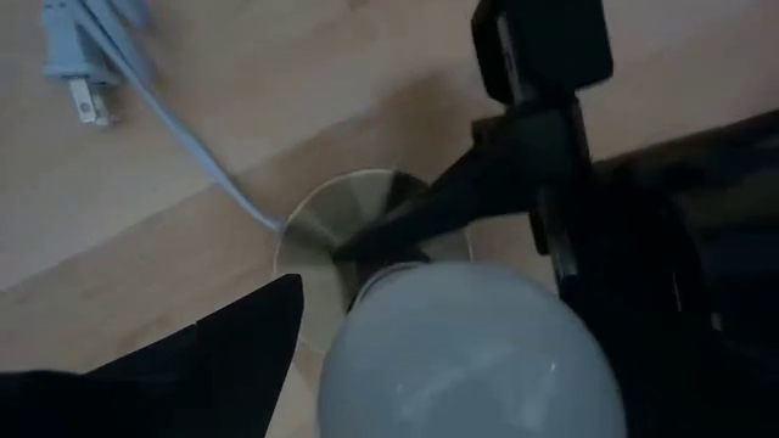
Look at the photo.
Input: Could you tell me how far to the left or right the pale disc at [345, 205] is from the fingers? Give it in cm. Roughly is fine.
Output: Maybe 3 centimeters to the left.
